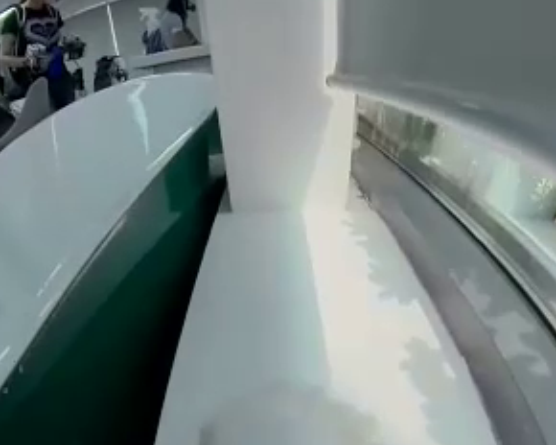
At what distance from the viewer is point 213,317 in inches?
10.81

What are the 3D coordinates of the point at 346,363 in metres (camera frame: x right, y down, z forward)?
(0.058, 0.116, 0.219)

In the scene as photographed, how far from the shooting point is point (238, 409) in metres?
0.185

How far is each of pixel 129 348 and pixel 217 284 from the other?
11.7cm

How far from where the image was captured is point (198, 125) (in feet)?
1.586

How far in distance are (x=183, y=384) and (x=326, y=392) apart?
0.119m

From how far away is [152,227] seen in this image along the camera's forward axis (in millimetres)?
318

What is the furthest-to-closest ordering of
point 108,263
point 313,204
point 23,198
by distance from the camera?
1. point 23,198
2. point 313,204
3. point 108,263

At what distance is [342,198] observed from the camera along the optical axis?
1.548 feet

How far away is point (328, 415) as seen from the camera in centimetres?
17.8

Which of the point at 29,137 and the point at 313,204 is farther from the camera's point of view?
the point at 29,137

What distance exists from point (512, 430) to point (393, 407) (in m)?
0.098

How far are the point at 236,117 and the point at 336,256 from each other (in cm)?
26.0

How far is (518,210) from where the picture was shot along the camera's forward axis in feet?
1.013

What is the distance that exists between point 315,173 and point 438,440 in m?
0.389

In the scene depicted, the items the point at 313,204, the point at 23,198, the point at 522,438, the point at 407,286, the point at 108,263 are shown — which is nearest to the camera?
the point at 522,438

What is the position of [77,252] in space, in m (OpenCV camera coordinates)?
(-0.168, 0.017, 0.218)

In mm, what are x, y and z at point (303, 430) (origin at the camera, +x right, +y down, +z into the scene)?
(19, 144, 168)

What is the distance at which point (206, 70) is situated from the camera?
1.155 meters

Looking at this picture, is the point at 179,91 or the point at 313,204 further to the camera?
the point at 179,91

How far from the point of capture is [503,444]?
0.464ft

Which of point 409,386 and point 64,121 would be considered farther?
point 64,121

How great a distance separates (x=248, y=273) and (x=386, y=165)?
0.370m
